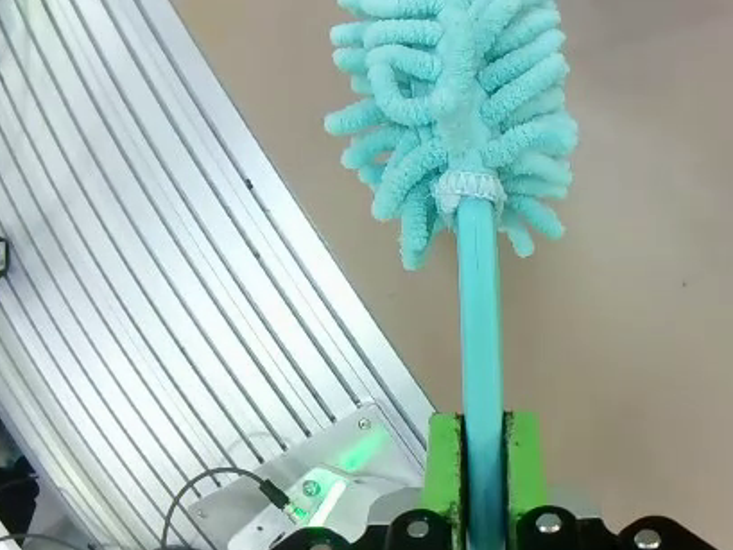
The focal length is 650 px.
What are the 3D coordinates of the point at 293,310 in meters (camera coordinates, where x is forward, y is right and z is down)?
(0.572, -0.065, 0.031)

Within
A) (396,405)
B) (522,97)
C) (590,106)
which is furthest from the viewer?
(396,405)

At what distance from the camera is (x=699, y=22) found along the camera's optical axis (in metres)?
0.32

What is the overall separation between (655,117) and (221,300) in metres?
0.40

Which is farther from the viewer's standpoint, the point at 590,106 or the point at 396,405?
the point at 396,405

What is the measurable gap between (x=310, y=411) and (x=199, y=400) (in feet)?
0.38

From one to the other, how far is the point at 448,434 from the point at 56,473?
702 mm

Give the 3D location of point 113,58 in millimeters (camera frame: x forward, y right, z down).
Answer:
(575, -246, -205)

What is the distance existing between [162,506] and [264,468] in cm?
15.0

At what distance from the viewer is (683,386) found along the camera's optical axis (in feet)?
1.20

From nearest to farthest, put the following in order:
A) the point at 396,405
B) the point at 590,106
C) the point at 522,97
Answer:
the point at 522,97 → the point at 590,106 → the point at 396,405

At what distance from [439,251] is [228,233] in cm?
25.1

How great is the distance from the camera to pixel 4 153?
0.63 m

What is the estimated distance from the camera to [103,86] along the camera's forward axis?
584 mm

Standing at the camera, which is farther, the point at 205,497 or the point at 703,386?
the point at 205,497

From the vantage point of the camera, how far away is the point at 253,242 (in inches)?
22.47

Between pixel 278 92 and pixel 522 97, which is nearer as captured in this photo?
pixel 522 97

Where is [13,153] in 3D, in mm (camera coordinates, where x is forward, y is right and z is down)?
(627, -381, -128)

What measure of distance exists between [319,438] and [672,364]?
0.34 meters

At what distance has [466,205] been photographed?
0.15 metres

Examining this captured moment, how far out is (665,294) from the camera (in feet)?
1.18

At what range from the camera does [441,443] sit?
0.442ft

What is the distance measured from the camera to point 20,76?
1.989ft
